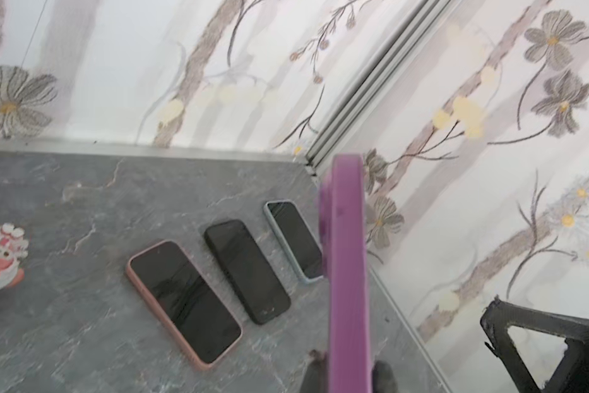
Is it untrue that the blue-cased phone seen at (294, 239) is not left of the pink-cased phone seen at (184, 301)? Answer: no
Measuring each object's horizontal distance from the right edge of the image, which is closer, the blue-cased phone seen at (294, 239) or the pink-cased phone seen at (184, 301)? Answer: the blue-cased phone
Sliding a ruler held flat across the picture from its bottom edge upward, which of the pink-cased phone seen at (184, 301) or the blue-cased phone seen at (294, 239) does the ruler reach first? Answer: the pink-cased phone
